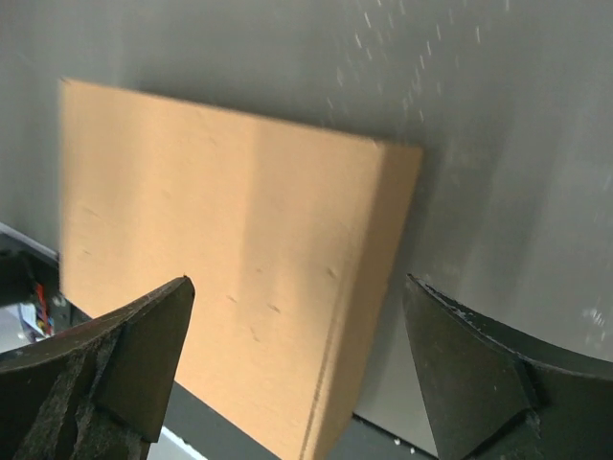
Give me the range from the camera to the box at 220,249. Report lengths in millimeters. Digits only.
217
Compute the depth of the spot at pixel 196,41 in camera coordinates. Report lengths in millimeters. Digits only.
294
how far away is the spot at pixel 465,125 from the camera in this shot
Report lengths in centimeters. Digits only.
20.0
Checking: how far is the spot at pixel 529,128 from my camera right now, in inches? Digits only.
7.3
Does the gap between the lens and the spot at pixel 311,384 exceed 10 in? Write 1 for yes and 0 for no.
0
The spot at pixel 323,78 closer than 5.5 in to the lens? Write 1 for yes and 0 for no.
0
